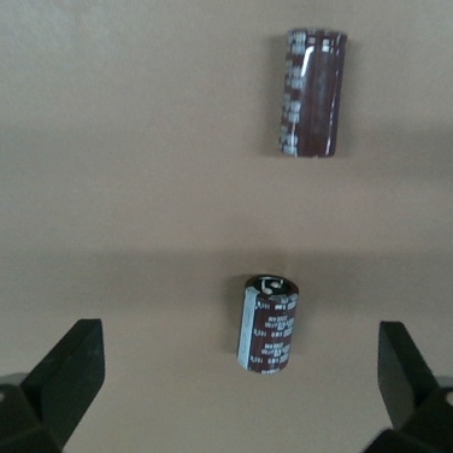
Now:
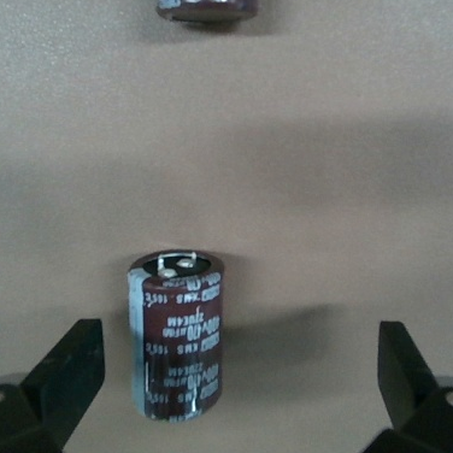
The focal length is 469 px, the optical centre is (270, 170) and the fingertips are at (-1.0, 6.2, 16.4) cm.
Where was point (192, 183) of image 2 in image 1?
[281, 237]
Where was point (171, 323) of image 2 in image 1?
[270, 320]
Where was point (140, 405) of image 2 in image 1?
[245, 362]
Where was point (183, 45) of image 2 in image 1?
[285, 159]
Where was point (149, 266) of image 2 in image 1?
[257, 285]
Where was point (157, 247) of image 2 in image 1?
[258, 271]
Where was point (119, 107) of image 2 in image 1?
[239, 188]
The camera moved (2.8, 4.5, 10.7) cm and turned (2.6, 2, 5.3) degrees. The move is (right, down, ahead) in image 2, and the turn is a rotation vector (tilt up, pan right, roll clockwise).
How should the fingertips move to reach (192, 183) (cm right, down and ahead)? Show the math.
Same point in image 1: (281, 237)
Lens distortion: small
With the camera's turn undone = (281, 237) rotated by (-2.6, -2, -5.3) degrees = (272, 258)
Shift in x = 272 - 192 = 80 px
Pixels from centre = 272 - 270 = 2 px
Depth = (focal length * move right - pixels from centre * move ahead) / shift = (469 * 2.8 - 2 * 10.7) / 80 = (1313.2 - 21.4) / 80 = 1291.8 / 80 = 16.1 cm
Right of the camera = (x - centre x) * depth / focal length = (192 - 270) * 16.1 / 469 = -2.7 cm
Down from the camera = (y - centre y) * depth / focal length = (183 - 170) * 16.1 / 469 = 0.4 cm
From the fingertips = (right, down, depth) - fingertips = (-2.7, 0.4, 16.1) - (-1.0, 6.2, 16.4) = (-1.7, -5.8, -0.3) cm
Between the fingers? no
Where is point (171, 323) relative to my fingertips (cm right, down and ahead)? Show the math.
Same point in image 1: (270, 320)
Lens distortion: small
With the camera's turn undone = (270, 320) rotated by (-2.6, -2, -5.3) degrees = (269, 344)
Shift in x = 269 - 171 = 98 px
Pixels from centre = 269 - 270 = -1 px
Depth = (focal length * move right - pixels from centre * move ahead) / shift = (469 * 2.8 - (-1) * 10.7) / 98 = (1313.2 - (-10.7)) / 98 = 1323.9 / 98 = 13.5 cm
Right of the camera = (x - centre x) * depth / focal length = (171 - 270) * 13.5 / 469 = -2.8 cm
Down from the camera = (y - centre y) * depth / focal length = (323 - 170) * 13.5 / 469 = 4.4 cm
From the fingertips = (right, down, depth) - fingertips = (-2.8, 4.4, 13.5) - (-1.0, 6.2, 16.4) = (-1.8, -1.8, -2.9) cm
Between the fingers? no
